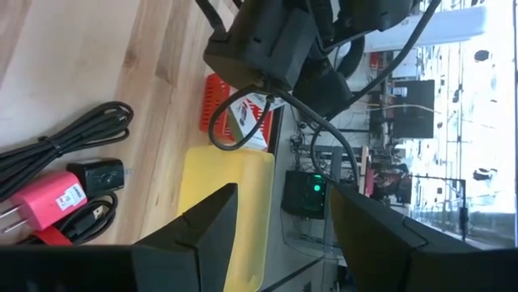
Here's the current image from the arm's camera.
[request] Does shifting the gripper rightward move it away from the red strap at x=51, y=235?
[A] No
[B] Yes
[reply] B
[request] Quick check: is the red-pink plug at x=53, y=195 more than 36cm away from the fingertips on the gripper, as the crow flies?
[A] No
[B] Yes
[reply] A
